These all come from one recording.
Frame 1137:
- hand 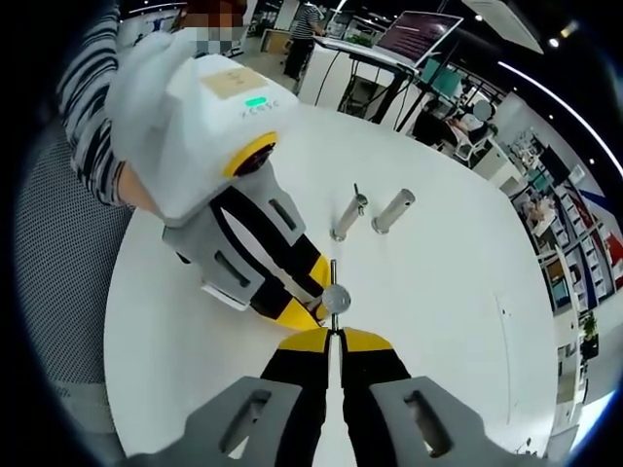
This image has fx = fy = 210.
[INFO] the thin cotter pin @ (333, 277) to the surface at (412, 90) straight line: 209 cm
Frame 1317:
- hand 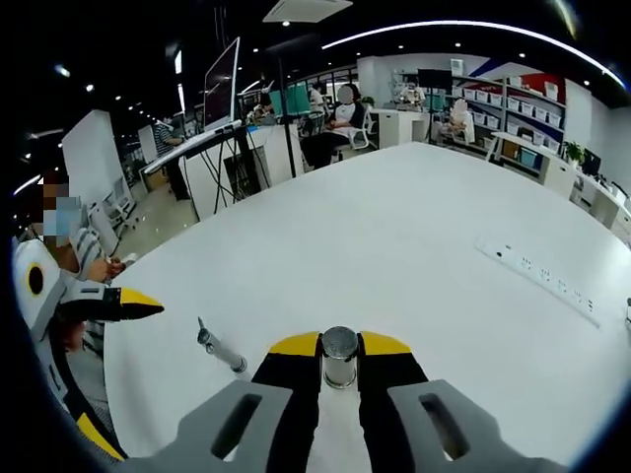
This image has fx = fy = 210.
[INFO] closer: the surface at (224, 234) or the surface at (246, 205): the surface at (224, 234)
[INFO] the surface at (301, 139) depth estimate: 207 cm
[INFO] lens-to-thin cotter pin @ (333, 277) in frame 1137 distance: 15 cm
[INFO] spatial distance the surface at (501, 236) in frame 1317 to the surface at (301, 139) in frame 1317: 219 cm
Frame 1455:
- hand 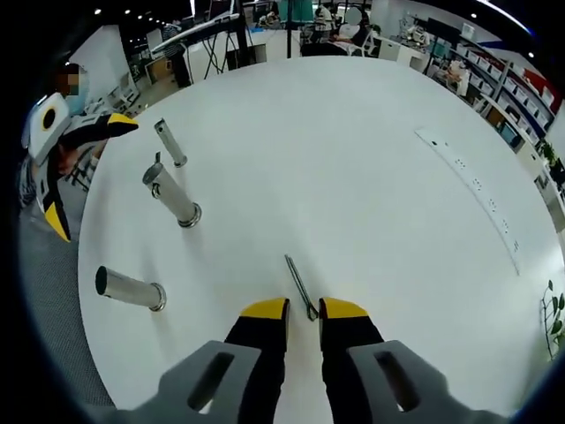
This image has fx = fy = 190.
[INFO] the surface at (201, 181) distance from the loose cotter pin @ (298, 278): 14 cm
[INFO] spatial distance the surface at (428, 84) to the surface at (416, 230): 69 cm
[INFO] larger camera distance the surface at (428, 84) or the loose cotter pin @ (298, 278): the surface at (428, 84)
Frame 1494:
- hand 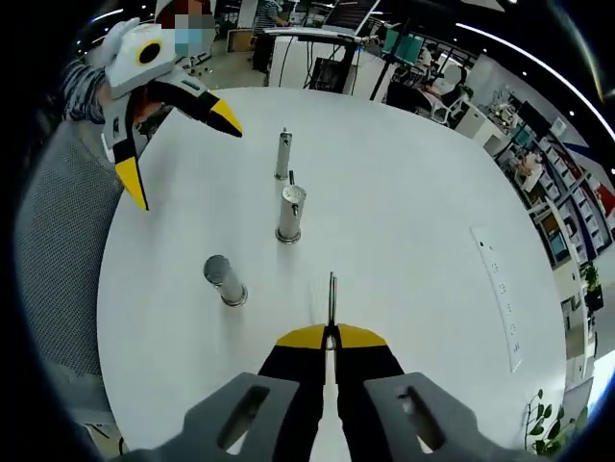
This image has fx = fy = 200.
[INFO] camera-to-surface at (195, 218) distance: 20 cm
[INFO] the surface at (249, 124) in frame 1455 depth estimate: 23 cm
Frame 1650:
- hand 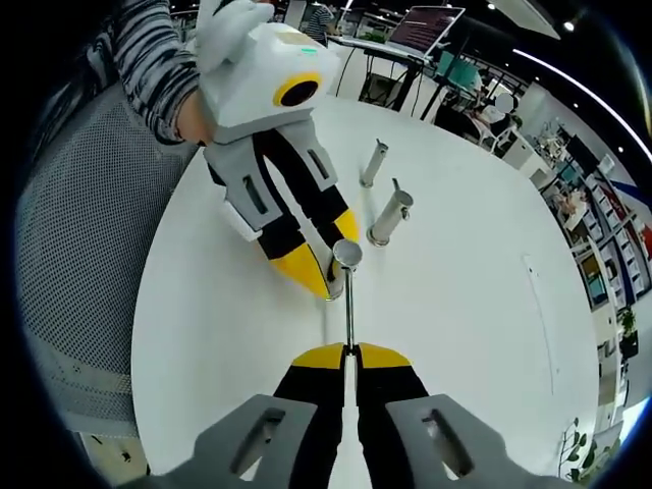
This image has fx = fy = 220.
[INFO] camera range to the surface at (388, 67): 135 cm
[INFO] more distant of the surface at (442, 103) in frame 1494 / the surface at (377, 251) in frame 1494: the surface at (442, 103) in frame 1494
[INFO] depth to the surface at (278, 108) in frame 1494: 36 cm
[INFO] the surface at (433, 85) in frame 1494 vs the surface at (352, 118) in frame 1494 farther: the surface at (433, 85) in frame 1494
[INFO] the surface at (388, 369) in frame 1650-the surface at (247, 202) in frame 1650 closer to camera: the surface at (388, 369) in frame 1650
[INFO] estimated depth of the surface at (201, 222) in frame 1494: 20 cm
